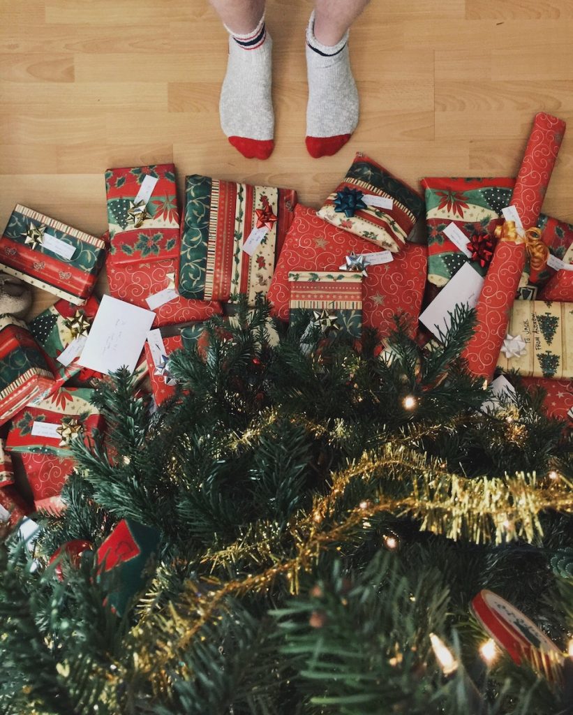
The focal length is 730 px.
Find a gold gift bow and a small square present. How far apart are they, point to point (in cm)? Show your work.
Gold gift bow: at (529, 241), depth ≈ 126.7 cm
Small square present: at (231, 237), depth ≈ 129.8 cm
Gap in the image plane ≈ 52.2 cm
Depth gap = 129.8 − 126.7 = 3.1 cm
Distance = √(gap in the image plane² + depth gap²) = √(52.2² + 3.1²) = 52.3 cm
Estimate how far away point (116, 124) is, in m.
1.382
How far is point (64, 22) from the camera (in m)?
1.374
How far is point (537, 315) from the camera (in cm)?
126.1
